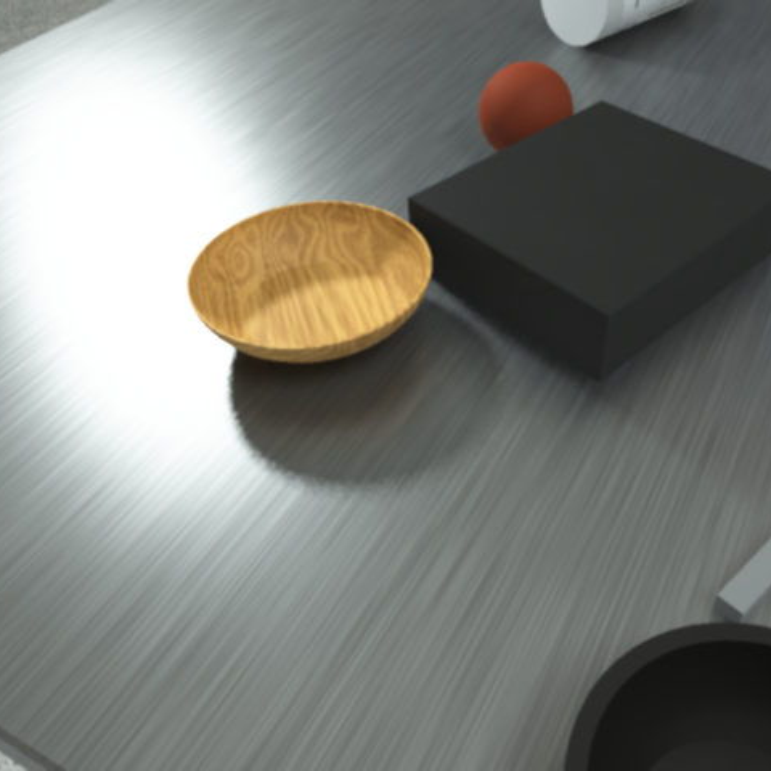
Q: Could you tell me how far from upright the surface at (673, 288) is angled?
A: 0 deg
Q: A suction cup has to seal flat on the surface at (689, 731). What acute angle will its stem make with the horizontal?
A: 47 deg
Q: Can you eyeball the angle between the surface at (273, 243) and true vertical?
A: 44 deg
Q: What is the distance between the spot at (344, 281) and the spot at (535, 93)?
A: 13.3 cm
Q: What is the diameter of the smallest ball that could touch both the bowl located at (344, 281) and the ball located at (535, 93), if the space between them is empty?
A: 8.7 cm
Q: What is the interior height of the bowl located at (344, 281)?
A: 2.0 cm
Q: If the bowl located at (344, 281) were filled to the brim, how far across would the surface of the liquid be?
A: 9.2 cm
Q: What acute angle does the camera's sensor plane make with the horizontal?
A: 46 deg
